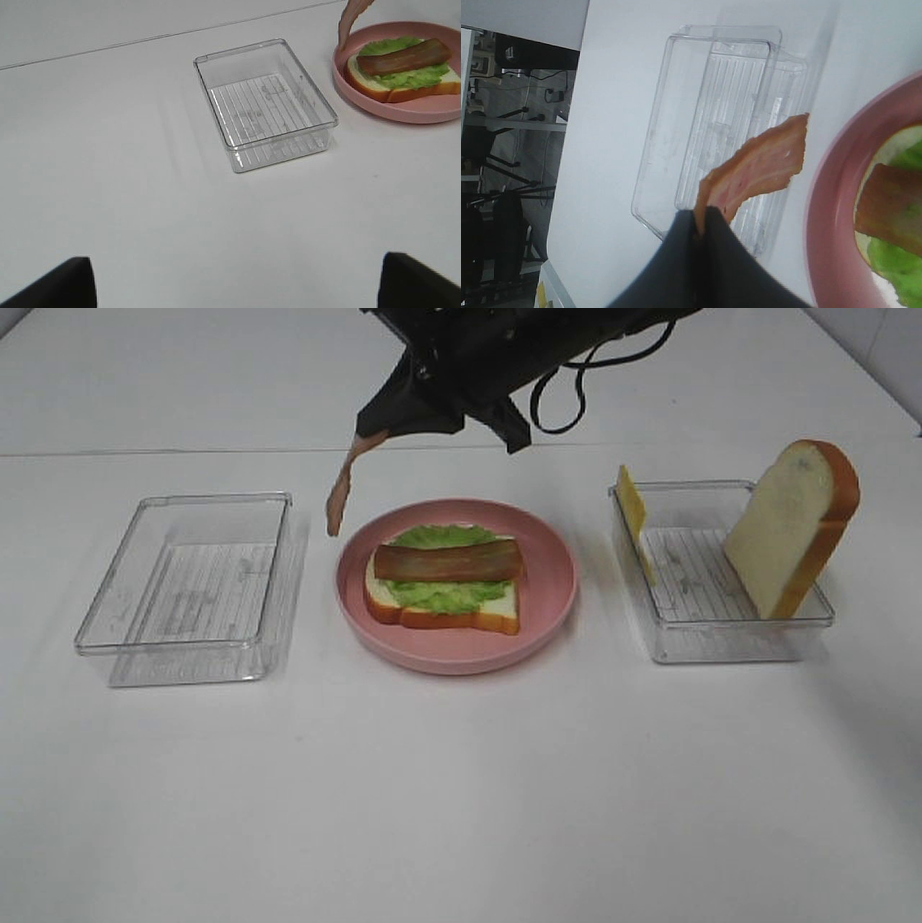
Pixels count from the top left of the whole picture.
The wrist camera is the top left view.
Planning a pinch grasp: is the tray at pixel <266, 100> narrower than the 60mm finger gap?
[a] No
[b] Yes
[a] No

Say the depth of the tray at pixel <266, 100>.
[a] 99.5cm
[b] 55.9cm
[b] 55.9cm

